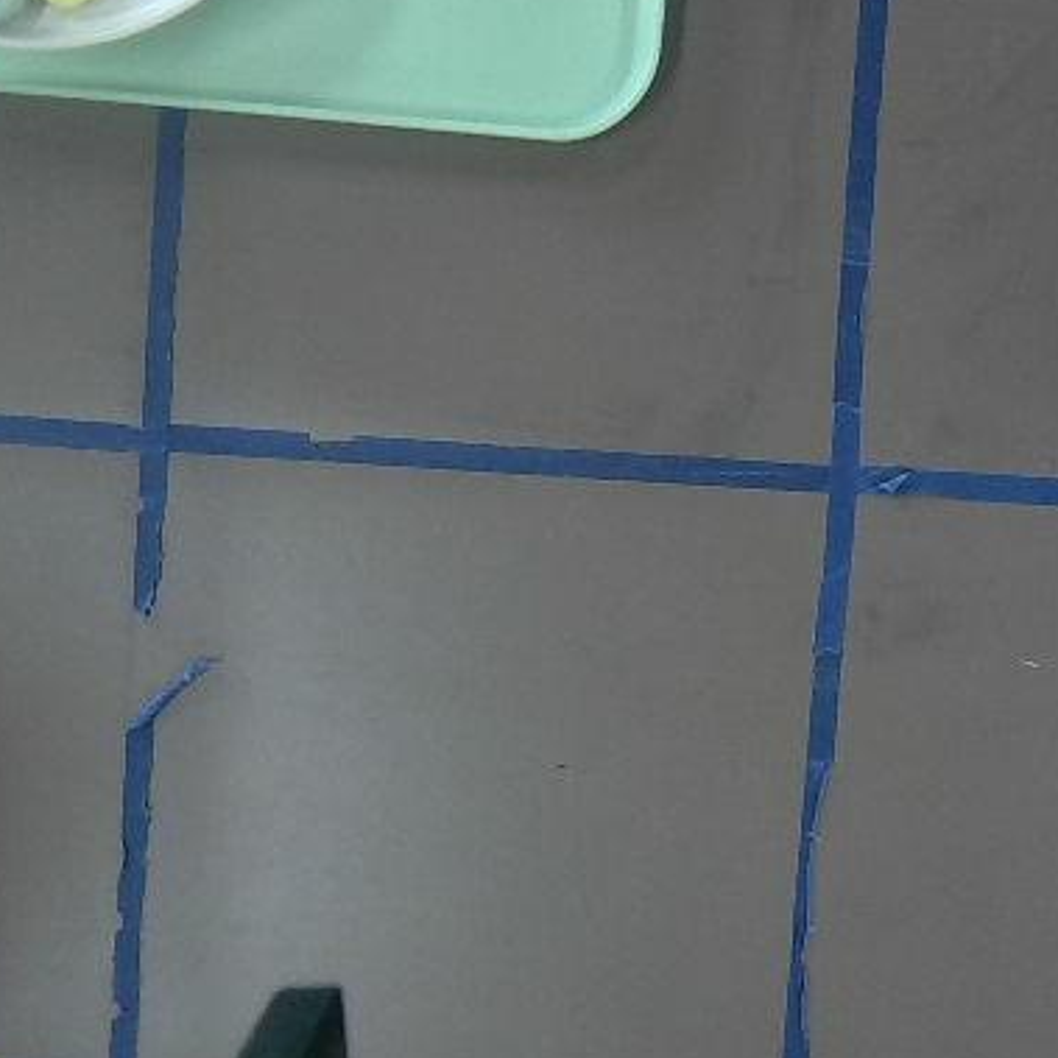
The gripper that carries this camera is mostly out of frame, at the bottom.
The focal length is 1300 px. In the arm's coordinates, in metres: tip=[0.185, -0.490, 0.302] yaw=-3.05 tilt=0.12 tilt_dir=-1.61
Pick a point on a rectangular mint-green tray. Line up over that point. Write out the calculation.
Rectangular mint-green tray: at (473, 1)
Going straight down, the gripper lands at: (666, 718)
Offset right in the image ≈ -0.061 m
Offset up in the image ≈ 0.252 m
Image right, in the arm's axes = (cos(yaw), sin(yaw)) = (cos(-3.05), sin(-3.05)) = (-0.996, -0.091)
Image up, in the arm's axes = (-sin(yaw), cos(yaw)) = (0.091, -0.996)
Move = offset right · image right + offset up · image up = -0.061 · (-0.996, -0.091) + 0.252 · (0.091, -0.996) = (0.084, -0.245) m
Goal = tip + move = (0.185, -0.490) + (0.084, -0.245) = (0.269, -0.735) m
Distance to move = √(0.084² + (-0.245)²) = 0.259 m
Lined up to begin with (within 0.02 m)? 0.259 ≥ 0.02, so no
